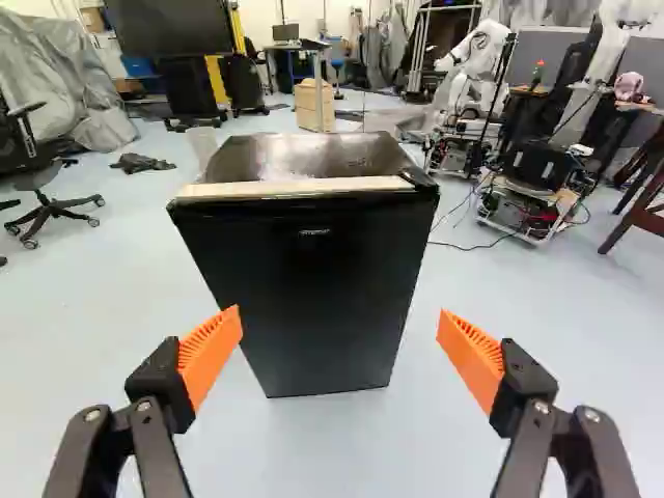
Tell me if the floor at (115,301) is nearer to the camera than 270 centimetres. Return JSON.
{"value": true}
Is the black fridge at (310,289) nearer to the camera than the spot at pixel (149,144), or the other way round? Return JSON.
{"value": "black fridge at (310,289)"}
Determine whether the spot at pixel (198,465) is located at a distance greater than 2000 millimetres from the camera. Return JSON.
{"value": false}
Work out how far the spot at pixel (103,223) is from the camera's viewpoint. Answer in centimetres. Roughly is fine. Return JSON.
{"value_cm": 190}
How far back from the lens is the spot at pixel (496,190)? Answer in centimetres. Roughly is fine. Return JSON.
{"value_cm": 163}
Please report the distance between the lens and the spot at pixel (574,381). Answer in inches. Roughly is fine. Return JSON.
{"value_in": 39}
